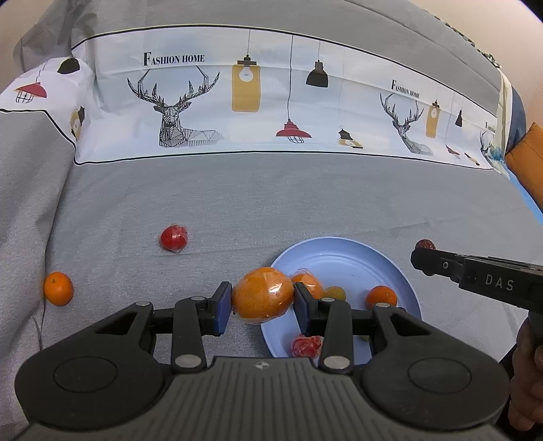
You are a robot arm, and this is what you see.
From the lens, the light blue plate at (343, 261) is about 31.8 centimeters away.
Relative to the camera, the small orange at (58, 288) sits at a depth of 20.2 centimeters.
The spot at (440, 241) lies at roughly 38.0 centimeters from the camera.
